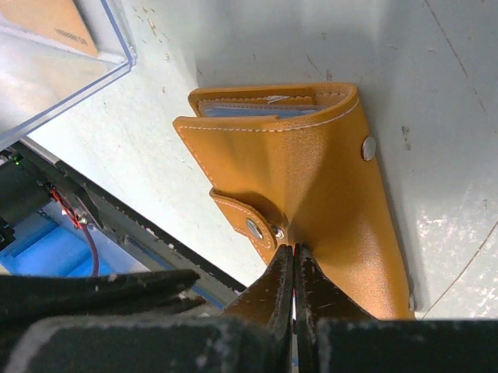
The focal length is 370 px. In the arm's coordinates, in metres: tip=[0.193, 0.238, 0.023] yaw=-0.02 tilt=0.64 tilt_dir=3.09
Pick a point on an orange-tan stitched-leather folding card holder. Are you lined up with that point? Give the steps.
Orange-tan stitched-leather folding card holder: pixel (273, 137)
Spot straight below the gripper: (316, 226)
Error right in the image ≈ -0.003 m
Error up in the image ≈ 0.060 m
Image right, in the arm's axes = (cos(yaw), sin(yaw)) = (cos(-0.02), sin(-0.02)) = (1.000, -0.020)
Image up, in the arm's axes = (-sin(yaw), cos(yaw)) = (0.020, 1.000)
Move = error right × image right + error up × image up = -0.003 × (1.000, -0.020) + 0.060 × (0.020, 1.000) = (-0.002, 0.060) m
Target = tip + move = (0.193, 0.238) + (-0.002, 0.060) = (0.191, 0.298) m
Length of the move = √((-0.002)² + 0.060²) = 0.060 m
Lined up (within 0.02 m)? 0.060 ≥ 0.02, so no
